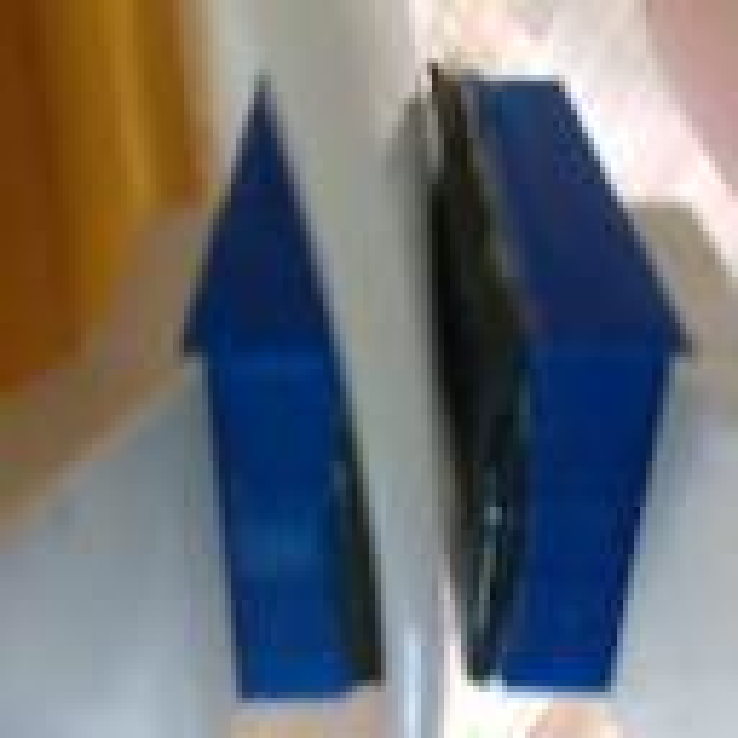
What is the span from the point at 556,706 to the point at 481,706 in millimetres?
39

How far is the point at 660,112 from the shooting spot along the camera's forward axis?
0.26 meters

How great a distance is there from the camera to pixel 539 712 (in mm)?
380

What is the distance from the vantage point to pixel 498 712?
382mm

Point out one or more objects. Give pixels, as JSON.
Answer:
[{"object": "bowl", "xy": [406, 348]}]

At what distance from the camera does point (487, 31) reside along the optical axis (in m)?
0.26

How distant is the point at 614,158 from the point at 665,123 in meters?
0.02

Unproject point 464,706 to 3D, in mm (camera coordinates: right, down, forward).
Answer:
(50, 135, 381)

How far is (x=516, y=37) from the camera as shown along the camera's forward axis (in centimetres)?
25.7

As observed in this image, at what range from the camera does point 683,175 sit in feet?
0.89

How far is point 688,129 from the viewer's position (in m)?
0.26

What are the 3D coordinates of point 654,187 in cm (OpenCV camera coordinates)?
(10.9, -5.1, 27.4)

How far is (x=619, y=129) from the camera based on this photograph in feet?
0.87
